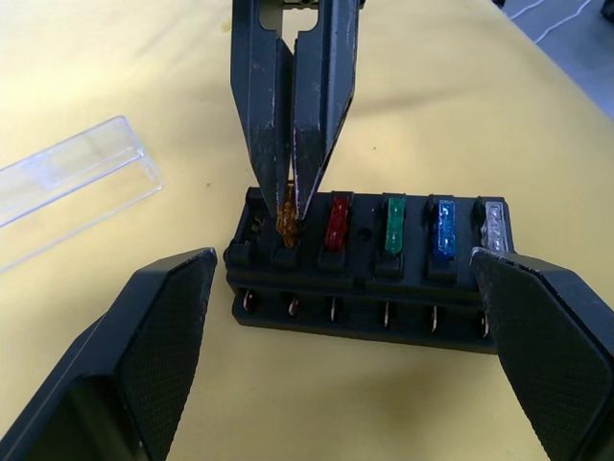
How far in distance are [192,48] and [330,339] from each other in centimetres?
22.3

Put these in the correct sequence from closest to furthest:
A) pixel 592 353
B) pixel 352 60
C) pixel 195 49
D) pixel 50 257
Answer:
pixel 592 353
pixel 352 60
pixel 50 257
pixel 195 49

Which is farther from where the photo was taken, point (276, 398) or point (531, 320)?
point (276, 398)

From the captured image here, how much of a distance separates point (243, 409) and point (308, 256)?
54 mm

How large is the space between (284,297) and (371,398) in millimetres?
44

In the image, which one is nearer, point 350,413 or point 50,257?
point 350,413

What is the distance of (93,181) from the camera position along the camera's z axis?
190 mm

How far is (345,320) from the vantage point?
13.0cm

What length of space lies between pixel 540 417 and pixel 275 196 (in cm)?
8.3

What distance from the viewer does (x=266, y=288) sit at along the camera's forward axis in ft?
0.414

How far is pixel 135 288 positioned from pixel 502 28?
10.80 inches

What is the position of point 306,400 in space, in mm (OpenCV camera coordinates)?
(0, 56, 124)

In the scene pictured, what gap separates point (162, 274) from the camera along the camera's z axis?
0.074 metres

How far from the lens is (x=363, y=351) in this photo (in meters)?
0.133

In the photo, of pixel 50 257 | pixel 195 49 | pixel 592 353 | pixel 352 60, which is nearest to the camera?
pixel 592 353

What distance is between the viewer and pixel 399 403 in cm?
12.0

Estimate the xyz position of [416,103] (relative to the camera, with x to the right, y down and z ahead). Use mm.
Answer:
(60, -69, 206)

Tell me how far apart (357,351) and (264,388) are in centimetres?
3.5

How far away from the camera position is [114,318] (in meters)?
0.064

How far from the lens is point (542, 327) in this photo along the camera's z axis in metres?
0.071

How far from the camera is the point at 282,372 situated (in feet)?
0.430

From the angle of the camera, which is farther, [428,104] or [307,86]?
[428,104]

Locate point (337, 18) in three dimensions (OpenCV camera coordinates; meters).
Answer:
(0.008, -0.054, 0.095)
